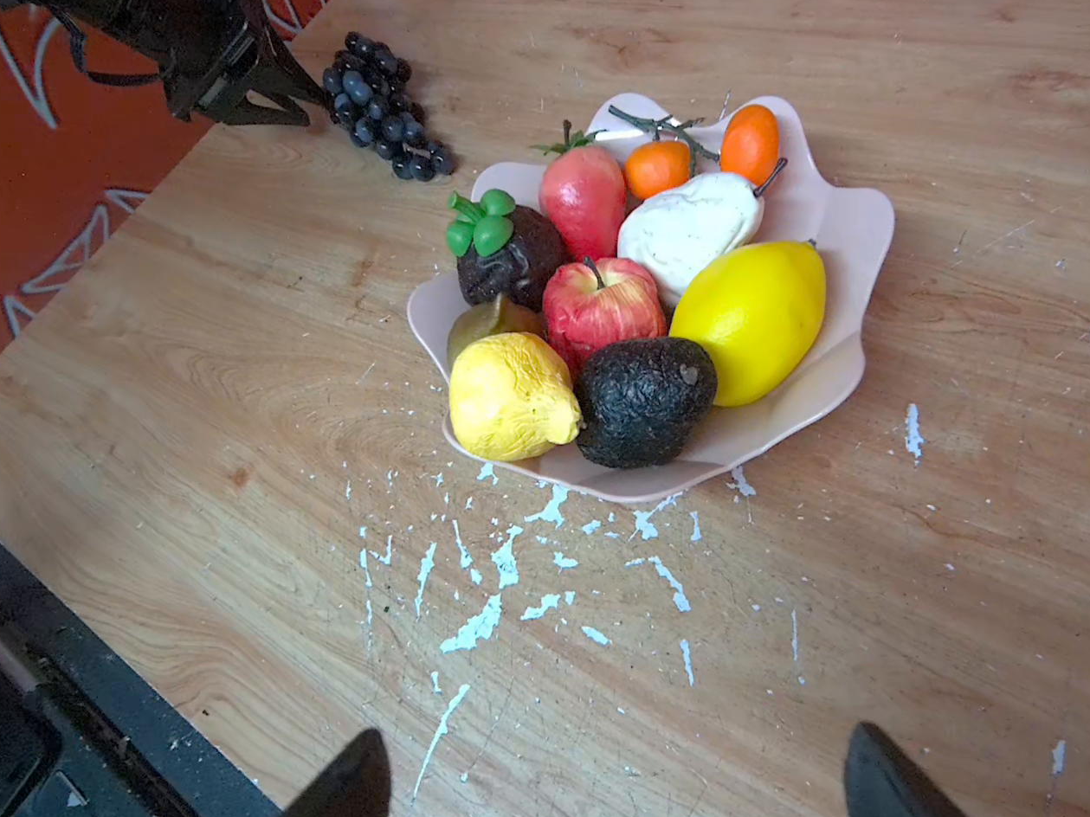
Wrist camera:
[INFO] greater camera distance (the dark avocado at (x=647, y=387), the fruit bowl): The fruit bowl
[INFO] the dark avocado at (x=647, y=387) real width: 57mm
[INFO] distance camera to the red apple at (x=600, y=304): 291mm
